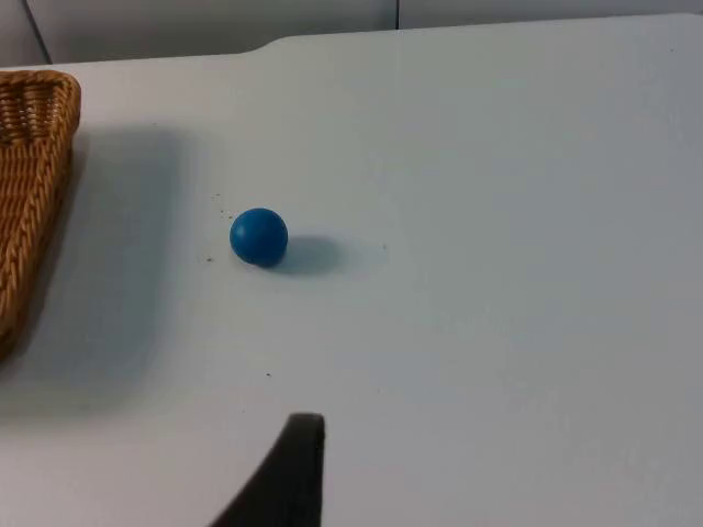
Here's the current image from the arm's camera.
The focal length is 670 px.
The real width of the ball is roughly 1.6 in.
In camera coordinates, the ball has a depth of 18.0 in.
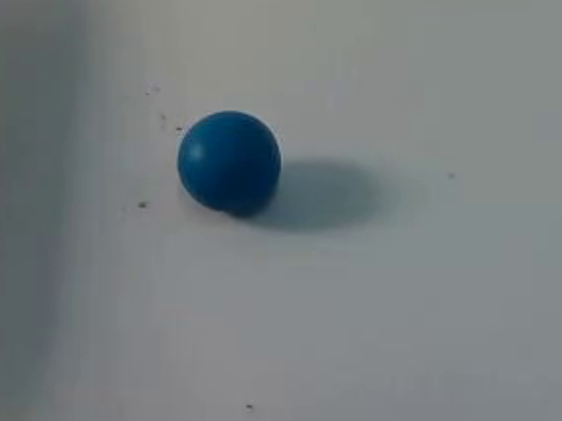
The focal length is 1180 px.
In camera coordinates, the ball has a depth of 18.0 in.
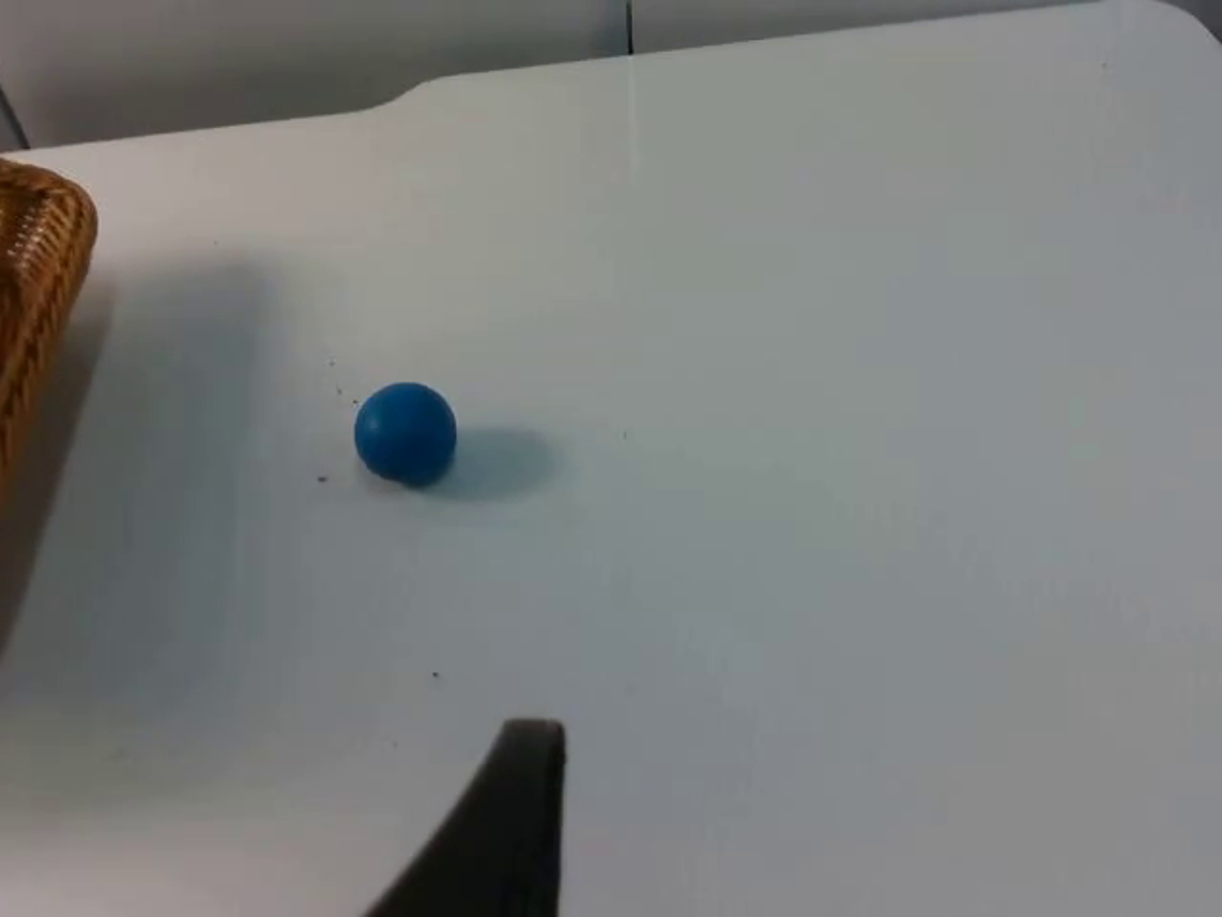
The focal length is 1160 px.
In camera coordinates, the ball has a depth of 18.0 in.
